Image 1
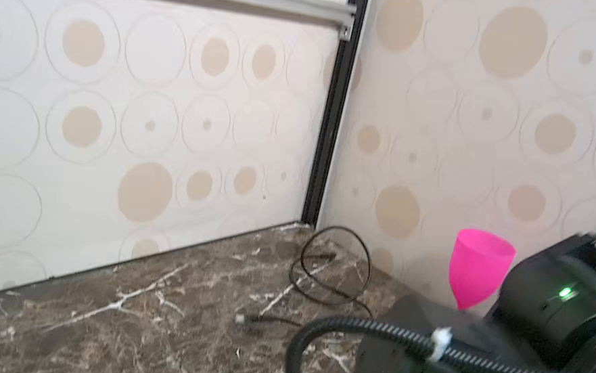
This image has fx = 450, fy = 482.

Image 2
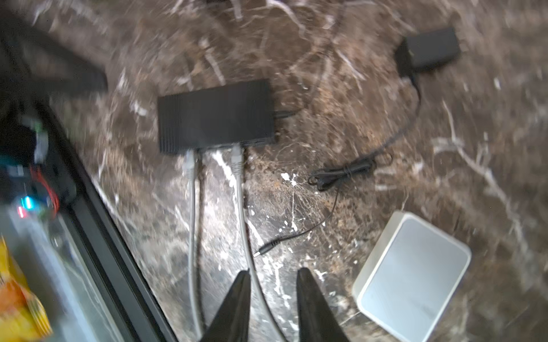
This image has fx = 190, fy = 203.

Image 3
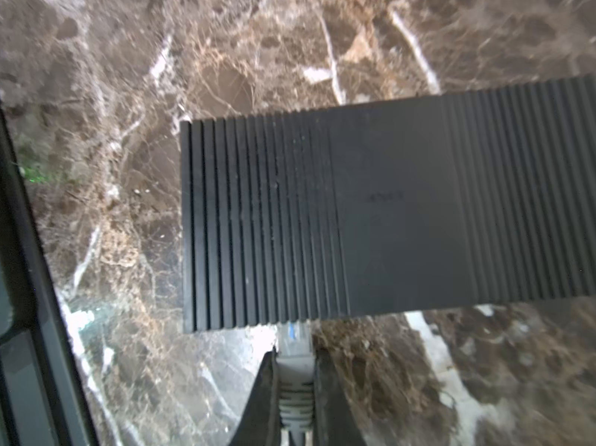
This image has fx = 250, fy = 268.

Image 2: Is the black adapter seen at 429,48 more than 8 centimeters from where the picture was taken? yes
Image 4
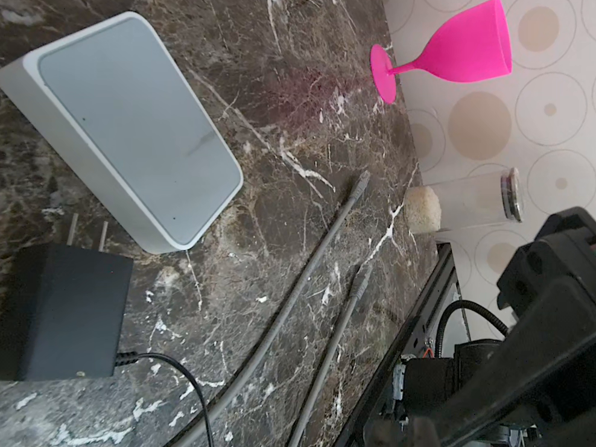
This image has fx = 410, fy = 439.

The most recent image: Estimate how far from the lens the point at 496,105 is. 59 centimeters
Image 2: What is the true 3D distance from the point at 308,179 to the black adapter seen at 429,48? 18 centimeters
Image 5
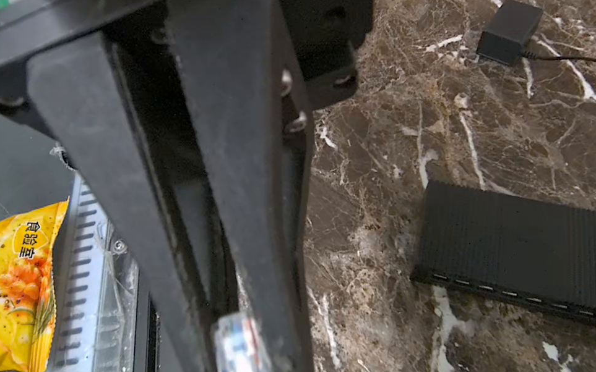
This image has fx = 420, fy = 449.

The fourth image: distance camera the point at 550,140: 56 centimeters
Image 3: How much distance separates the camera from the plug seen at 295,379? 8 centimeters
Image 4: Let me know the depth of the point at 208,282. 28 centimeters
